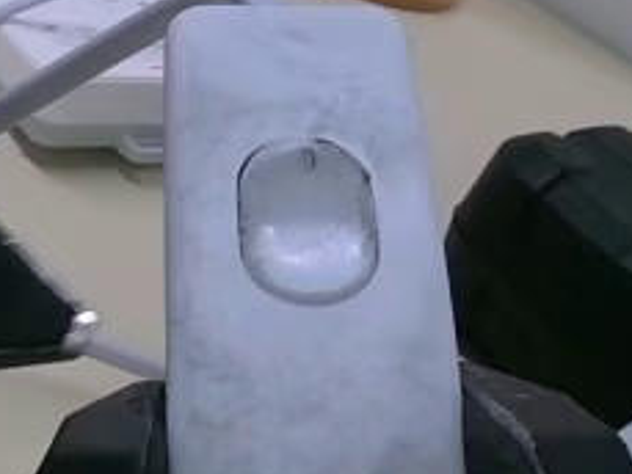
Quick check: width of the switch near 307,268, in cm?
It's about 1.2 centimetres across.

